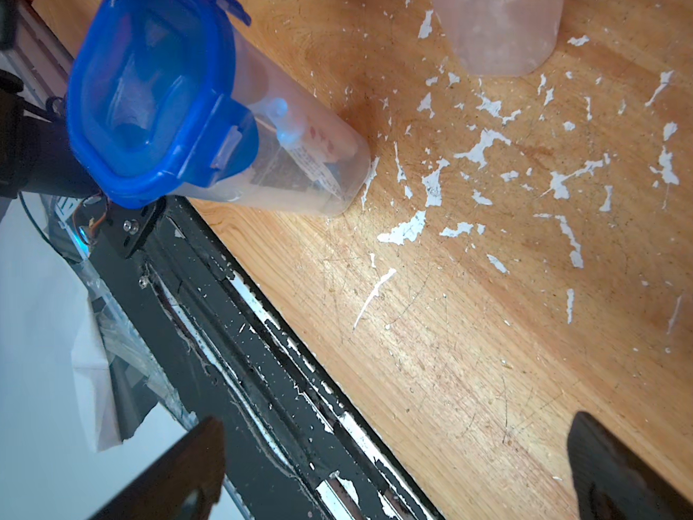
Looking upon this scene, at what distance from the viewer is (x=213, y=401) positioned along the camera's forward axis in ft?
1.069

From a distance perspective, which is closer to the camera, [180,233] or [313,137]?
[313,137]

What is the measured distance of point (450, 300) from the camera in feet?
0.751

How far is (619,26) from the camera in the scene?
0.587ft

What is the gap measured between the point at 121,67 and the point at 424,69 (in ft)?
0.582

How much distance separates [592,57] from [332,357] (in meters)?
0.253

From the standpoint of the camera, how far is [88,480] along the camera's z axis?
1.319ft

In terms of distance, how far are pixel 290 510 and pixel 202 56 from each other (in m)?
0.289

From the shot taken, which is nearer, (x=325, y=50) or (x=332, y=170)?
(x=332, y=170)

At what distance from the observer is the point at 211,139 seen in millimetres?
140

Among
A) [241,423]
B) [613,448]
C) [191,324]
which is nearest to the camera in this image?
[613,448]

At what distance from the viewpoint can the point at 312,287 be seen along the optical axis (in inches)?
11.04

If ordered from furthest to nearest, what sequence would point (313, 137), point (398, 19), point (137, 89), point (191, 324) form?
point (191, 324) → point (398, 19) → point (313, 137) → point (137, 89)

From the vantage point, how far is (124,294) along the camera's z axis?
1.257 feet

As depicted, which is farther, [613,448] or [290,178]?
[290,178]

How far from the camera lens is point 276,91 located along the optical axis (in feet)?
0.530

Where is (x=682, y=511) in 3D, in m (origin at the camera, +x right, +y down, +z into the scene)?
(0.060, 0.042, 0.058)

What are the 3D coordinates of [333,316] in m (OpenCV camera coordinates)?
(-0.008, 0.038, 0.272)

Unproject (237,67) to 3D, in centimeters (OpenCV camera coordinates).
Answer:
(-4.0, -6.9, 13.7)

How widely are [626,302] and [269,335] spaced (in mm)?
252

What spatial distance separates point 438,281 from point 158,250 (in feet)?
0.891

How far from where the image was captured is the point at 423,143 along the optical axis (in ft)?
0.782

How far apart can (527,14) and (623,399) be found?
0.197 m
